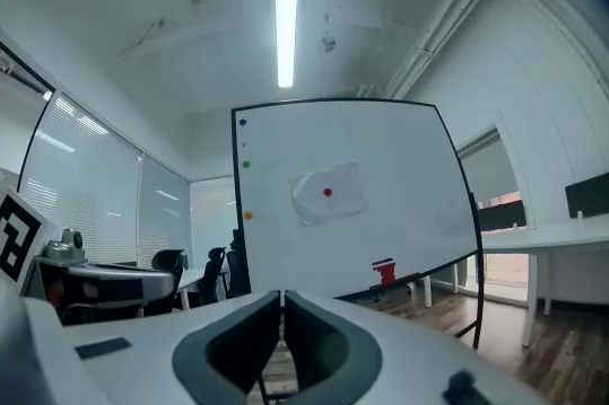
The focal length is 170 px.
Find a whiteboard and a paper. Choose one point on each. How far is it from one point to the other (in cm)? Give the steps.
Whiteboard: at (402, 223), depth: about 62.8 cm
Paper: at (338, 202), depth: about 64.9 cm
Offset across the image: about 29.9 cm
Depth offset = 64.9 - 62.8 = 2.1 cm
Total distance = sqrt(offset across the image^2 + depth offset^2) = sqrt(29.9^2 + 2.1^2) = 30.0 cm
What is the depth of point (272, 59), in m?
2.098
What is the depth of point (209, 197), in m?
3.103
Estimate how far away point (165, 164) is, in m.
2.344
